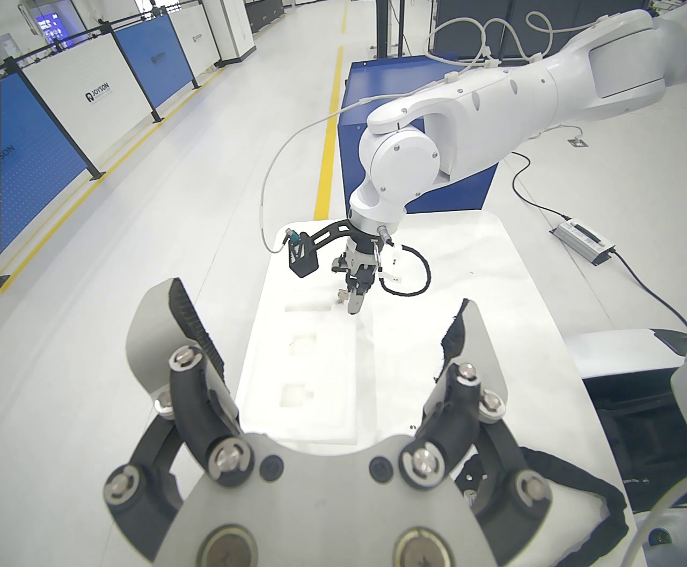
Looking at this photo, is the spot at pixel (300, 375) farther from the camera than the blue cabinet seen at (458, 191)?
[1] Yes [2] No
2
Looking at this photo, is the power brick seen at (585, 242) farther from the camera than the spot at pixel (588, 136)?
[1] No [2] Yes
1
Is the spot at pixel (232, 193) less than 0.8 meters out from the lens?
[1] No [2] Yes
1
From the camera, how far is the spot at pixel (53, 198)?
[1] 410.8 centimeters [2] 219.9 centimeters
2
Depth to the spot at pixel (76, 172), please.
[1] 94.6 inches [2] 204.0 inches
1
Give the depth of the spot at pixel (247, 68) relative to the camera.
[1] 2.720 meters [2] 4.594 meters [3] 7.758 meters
2
